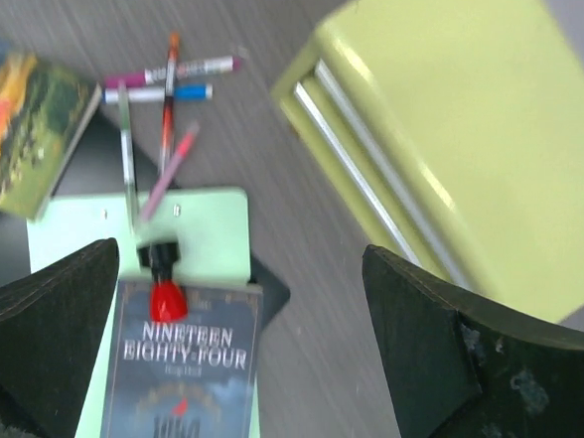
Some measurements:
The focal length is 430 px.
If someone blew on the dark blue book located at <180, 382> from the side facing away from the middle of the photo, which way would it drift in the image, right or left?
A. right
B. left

A

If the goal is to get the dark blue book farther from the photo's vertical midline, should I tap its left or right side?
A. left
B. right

B

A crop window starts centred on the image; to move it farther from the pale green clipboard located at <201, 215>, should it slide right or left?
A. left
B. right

B

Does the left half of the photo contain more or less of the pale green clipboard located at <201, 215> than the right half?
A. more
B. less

A

